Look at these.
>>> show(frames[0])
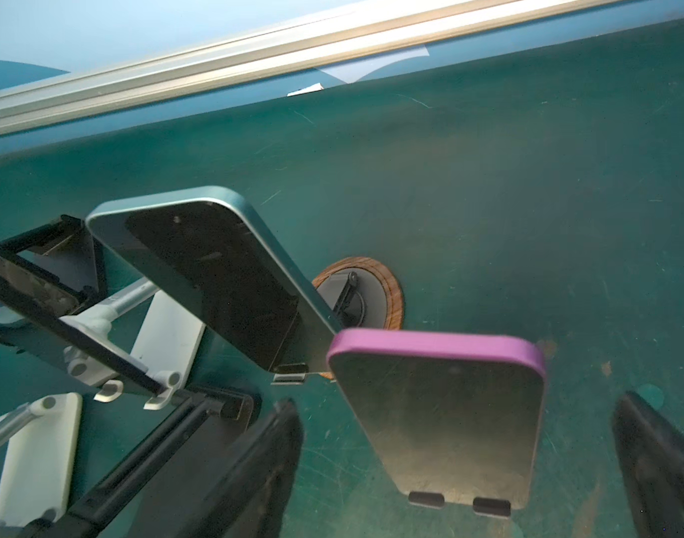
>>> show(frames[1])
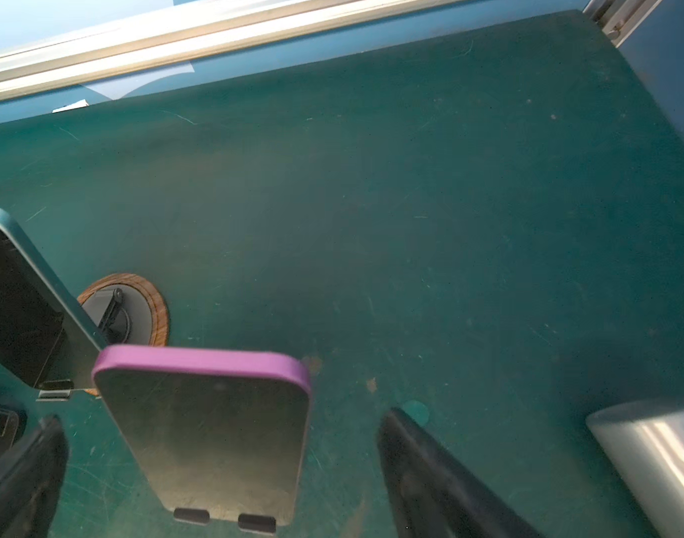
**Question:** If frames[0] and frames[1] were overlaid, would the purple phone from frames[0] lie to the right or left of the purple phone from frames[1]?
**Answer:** right

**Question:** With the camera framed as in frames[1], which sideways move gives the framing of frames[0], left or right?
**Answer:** left

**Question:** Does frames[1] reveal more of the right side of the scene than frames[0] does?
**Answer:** yes

